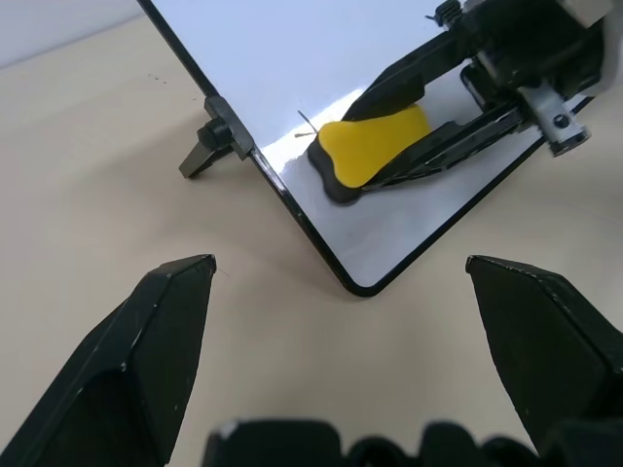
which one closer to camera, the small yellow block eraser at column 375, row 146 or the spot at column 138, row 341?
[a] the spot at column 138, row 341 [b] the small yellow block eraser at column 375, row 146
a

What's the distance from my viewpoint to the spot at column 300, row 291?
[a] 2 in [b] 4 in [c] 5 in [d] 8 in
d

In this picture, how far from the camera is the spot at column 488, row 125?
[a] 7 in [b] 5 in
a

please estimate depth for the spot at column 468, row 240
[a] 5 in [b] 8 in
b

